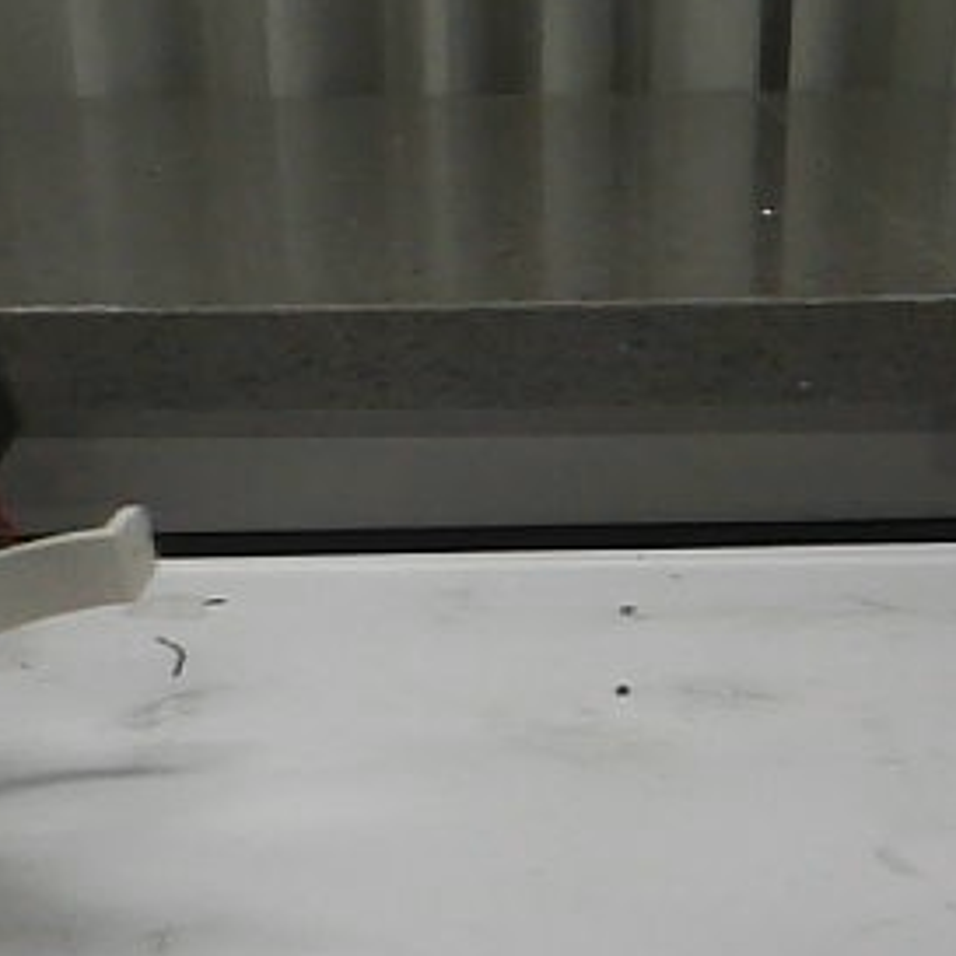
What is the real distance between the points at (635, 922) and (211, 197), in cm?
102.9
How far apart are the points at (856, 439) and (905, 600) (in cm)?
7.5
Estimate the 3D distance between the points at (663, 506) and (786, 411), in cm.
6.1
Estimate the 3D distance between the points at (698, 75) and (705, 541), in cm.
66.7
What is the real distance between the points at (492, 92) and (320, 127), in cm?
14.4
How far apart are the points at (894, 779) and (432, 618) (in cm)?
18.6
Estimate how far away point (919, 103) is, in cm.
127.5
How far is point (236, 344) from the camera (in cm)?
61.7
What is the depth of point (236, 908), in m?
0.436
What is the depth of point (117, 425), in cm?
63.5
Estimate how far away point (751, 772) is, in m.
0.501
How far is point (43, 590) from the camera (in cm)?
46.6
